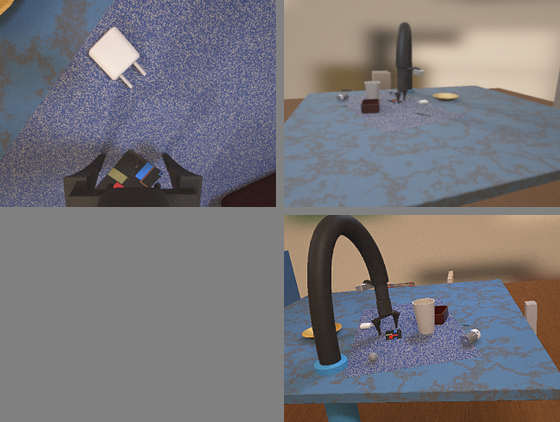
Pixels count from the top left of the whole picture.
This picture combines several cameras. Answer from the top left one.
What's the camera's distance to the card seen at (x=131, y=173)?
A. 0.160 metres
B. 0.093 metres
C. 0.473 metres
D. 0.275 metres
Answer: A
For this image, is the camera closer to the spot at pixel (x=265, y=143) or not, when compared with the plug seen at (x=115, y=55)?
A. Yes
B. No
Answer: B
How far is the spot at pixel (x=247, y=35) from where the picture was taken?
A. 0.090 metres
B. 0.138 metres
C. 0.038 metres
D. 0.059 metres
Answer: B
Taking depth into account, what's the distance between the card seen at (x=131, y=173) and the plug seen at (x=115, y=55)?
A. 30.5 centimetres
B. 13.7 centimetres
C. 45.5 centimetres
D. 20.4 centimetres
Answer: B
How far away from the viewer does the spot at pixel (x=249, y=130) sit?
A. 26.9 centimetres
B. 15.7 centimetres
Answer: B
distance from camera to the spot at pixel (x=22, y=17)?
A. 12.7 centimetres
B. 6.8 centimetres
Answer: A
